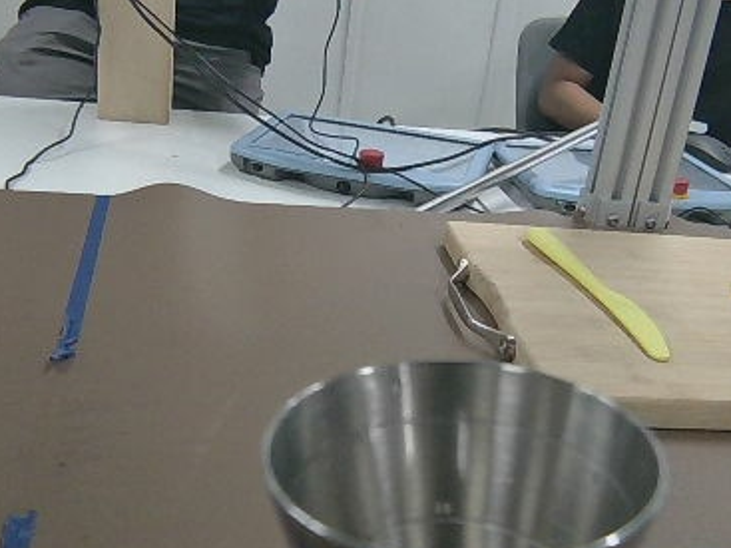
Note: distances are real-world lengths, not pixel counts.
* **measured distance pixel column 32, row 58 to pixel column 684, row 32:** 41 in
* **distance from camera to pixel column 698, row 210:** 43 in
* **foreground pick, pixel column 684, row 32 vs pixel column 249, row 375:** pixel column 249, row 375
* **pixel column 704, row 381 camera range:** 19 in
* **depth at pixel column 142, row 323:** 20 in
